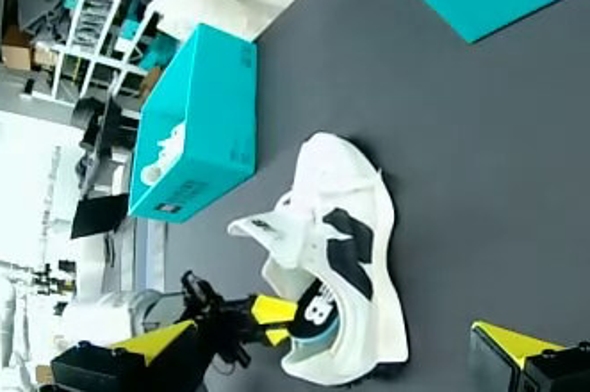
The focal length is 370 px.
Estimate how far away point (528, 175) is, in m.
0.304
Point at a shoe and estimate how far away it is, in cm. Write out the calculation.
Position in the image: (327, 234)
Opposite edges: (269, 284), (388, 237)
Apparent size = sqrt((388 - 269)**2 + (284 - 237)**2) = 128 px
Actual size ~ 13.6 cm
Depth = focal length * actual size / apparent size = 370 * 13.6 / 128 = 39.3 cm
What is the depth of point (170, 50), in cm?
356.2
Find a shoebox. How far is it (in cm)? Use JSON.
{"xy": [207, 91], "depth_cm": 61.7}
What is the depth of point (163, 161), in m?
0.732
